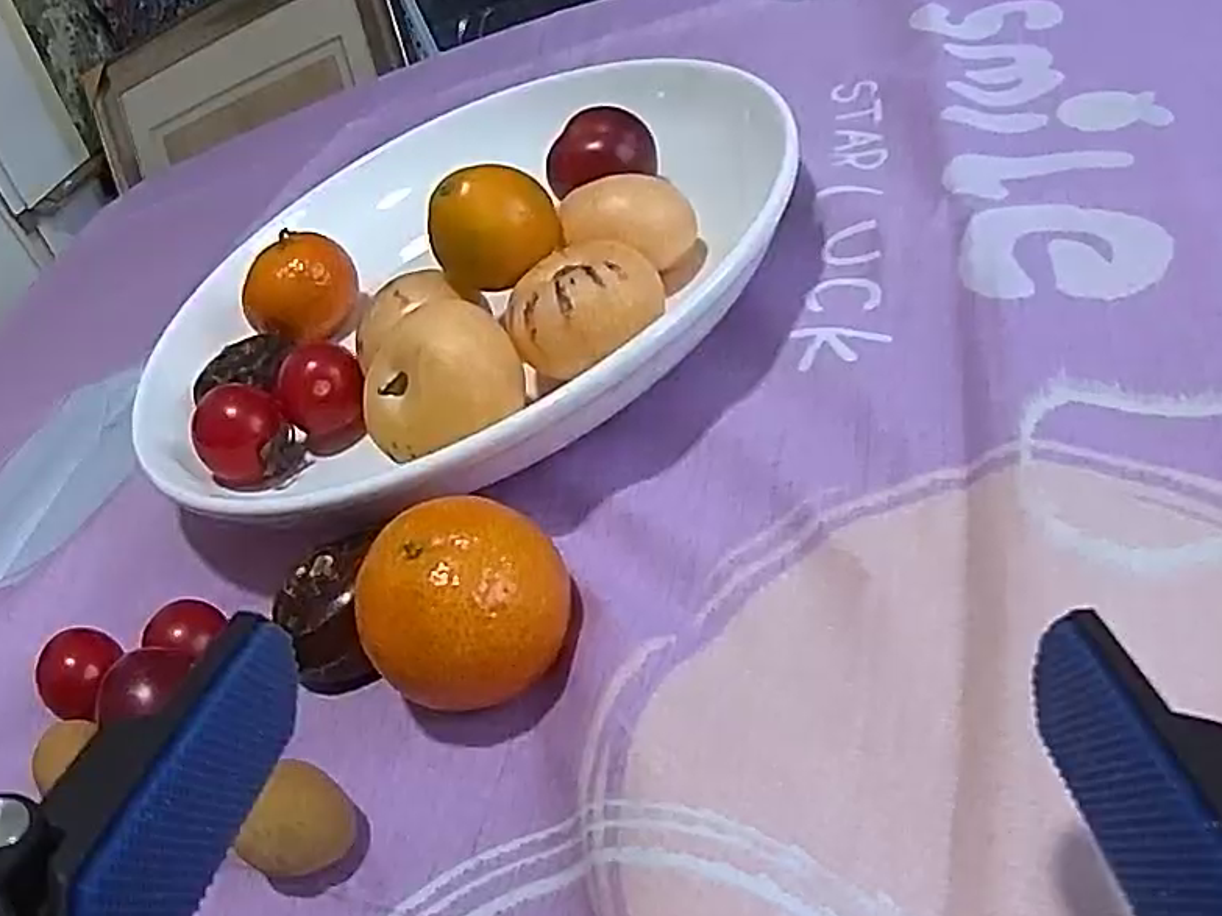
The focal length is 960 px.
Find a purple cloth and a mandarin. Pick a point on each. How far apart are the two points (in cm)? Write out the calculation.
Purple cloth: at (1147, 429), depth ≈ 20.0 cm
Mandarin: at (464, 601), depth ≈ 18.6 cm
Offset in the image plane ≈ 15.5 cm
Depth offset = 20.0 − 18.6 = 1.4 cm
Distance = √(offset in the image plane² + depth offset²) = √(15.5² + 1.4²) = 15.6 cm
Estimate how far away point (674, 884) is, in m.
0.150
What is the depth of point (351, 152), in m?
0.568
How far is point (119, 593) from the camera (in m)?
0.286
